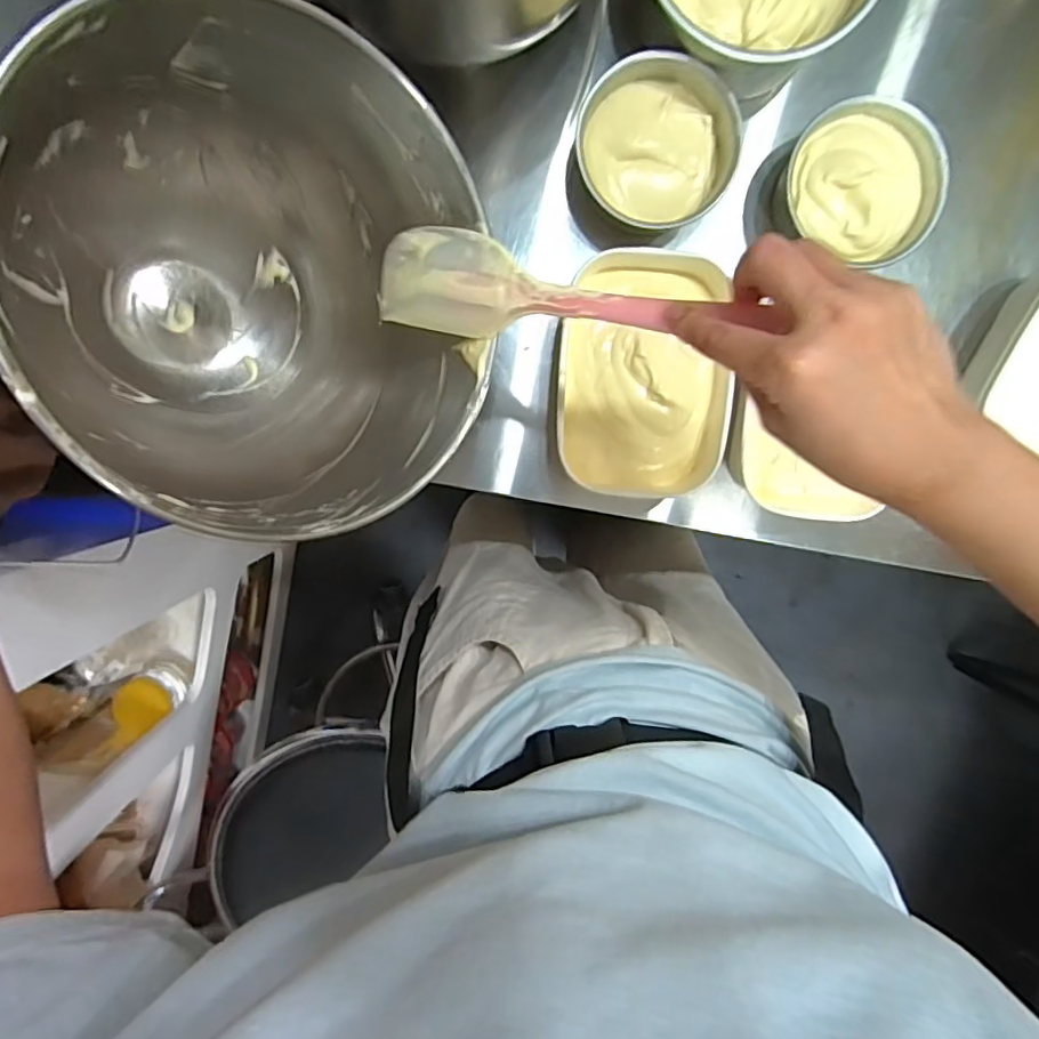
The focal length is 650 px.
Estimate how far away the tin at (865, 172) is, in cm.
45.5
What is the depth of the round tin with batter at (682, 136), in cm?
45.3
